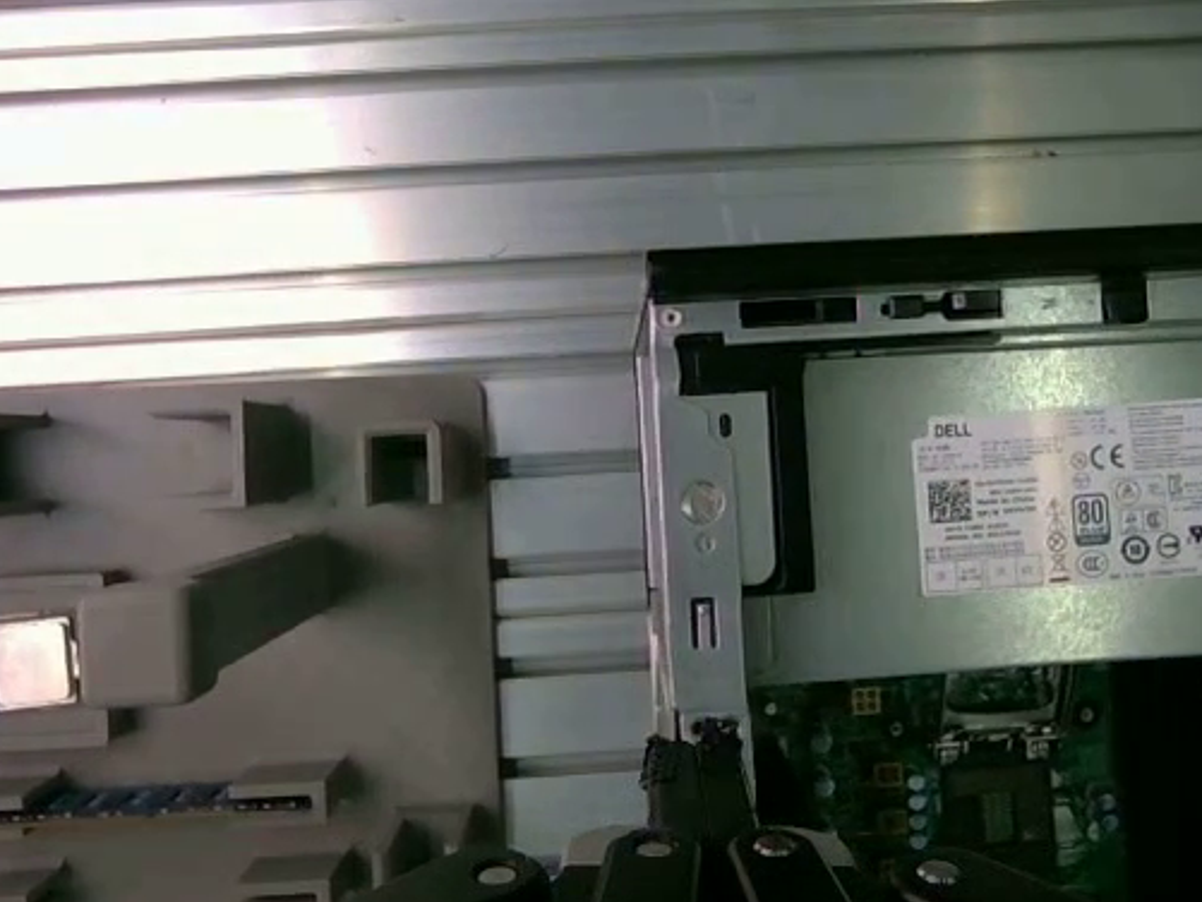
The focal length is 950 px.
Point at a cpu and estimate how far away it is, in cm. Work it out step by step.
Position in the image: (32, 660)
Opposite edges: (28, 621), (36, 709)
Apparent size = sqrt((36 - 28)^2 + (709 - 621)^2) = 88 px
Real size: about 3.3 cm
Distance = focal length * real size / apparent size = 950 * 3.3 / 88 = 35.6 cm
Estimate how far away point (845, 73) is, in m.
0.39
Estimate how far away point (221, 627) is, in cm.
26.0
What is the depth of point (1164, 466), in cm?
22.6
